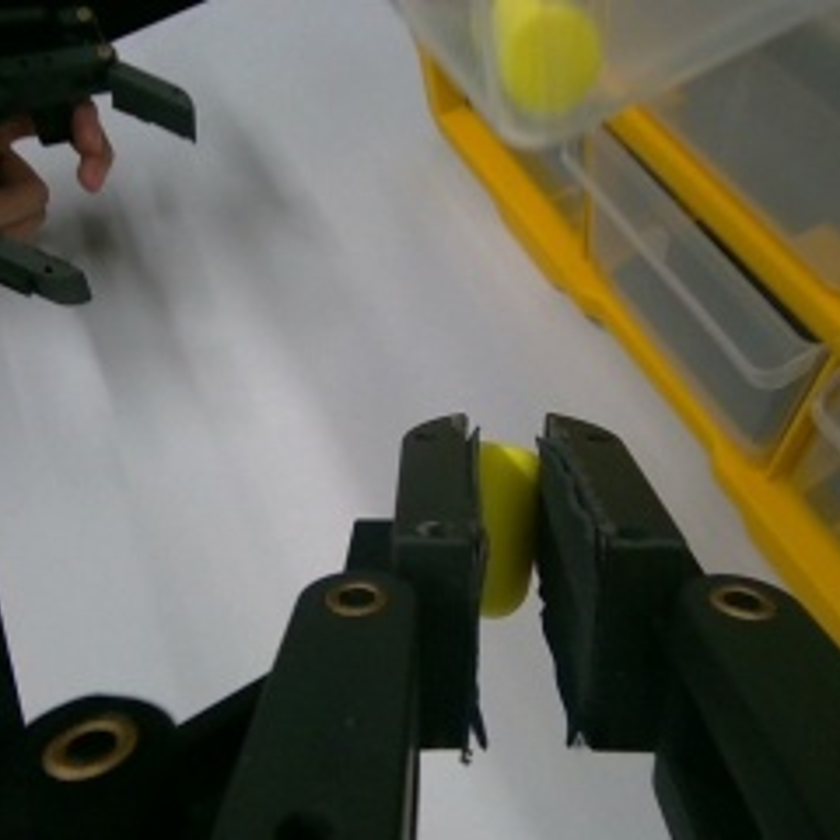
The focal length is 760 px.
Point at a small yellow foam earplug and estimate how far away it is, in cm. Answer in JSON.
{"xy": [505, 463], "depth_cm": 9.4}
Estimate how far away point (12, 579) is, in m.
0.332
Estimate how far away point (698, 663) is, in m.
0.062
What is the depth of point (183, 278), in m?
0.400
